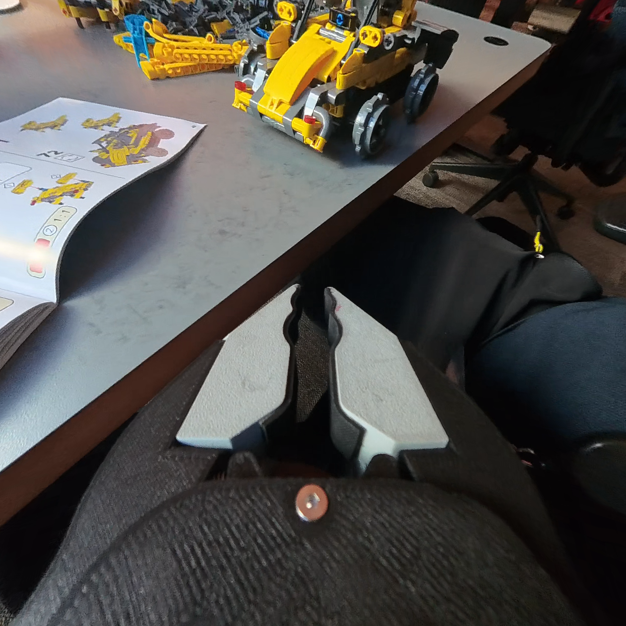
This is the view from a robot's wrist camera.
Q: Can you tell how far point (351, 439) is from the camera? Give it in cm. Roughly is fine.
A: 7 cm
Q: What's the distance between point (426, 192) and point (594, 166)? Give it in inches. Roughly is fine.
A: 23 in
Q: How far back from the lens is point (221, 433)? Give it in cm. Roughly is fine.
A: 7 cm
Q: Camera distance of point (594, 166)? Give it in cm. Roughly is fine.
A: 80 cm
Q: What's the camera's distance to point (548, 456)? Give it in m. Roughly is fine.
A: 0.13 m
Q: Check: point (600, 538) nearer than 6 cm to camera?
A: No
